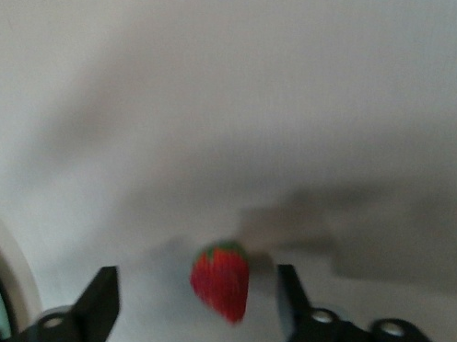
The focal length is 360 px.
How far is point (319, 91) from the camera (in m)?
0.159
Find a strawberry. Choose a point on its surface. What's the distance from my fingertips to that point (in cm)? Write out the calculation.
Where the fingertips would meet: pixel (198, 279), depth ~ 16.4 cm
Strawberry: pixel (220, 282), depth ~ 18.1 cm
Ahead = object depth - fingertip depth = 18.1 - 16.4 = 1.7 cm
Right of the fingertips ~ 1.0 cm
Down from the fingertips ~ 0.8 cm
Distance = sqrt(ahead**2 + right**2 + down**2) = sqrt(1.7**2 + 1.0**2 + 0.8**2) = 2.1 cm
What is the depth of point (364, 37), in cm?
14.5
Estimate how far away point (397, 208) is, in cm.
15.0
